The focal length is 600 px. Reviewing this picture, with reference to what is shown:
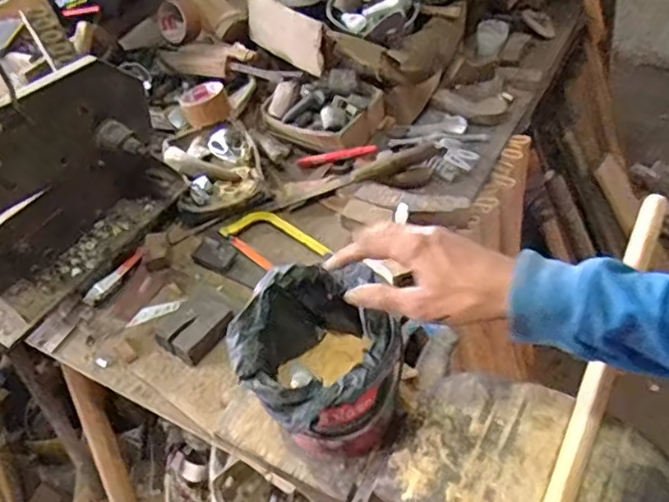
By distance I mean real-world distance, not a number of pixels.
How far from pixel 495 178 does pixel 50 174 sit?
0.729 metres

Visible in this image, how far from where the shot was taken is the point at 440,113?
115.5 cm

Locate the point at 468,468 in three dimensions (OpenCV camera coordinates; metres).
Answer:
(0.106, 0.173, 0.478)

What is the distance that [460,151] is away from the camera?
3.563ft

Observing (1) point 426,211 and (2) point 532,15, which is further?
(2) point 532,15

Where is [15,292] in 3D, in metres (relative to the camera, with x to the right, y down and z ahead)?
(-0.451, 0.059, 0.851)

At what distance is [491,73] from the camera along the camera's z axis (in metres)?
1.246

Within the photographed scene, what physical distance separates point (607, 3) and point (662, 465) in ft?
4.824

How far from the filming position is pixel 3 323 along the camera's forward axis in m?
0.819

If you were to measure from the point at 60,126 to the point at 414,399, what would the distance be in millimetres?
565

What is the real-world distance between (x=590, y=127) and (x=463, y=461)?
137.1 cm

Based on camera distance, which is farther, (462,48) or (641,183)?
(641,183)

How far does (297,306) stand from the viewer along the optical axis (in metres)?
0.542

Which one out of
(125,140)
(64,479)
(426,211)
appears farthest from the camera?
(64,479)

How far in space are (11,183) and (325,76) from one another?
0.644 m

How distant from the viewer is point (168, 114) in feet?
3.831

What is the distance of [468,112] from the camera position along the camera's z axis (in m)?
1.167

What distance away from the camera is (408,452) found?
0.521 m

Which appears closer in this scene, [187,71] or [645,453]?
[645,453]

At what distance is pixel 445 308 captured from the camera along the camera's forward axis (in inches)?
16.67

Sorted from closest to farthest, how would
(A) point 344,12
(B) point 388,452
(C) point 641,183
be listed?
(B) point 388,452 → (A) point 344,12 → (C) point 641,183

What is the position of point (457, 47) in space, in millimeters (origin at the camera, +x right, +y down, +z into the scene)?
(254, -421, 1247)

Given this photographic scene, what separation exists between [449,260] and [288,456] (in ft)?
0.839
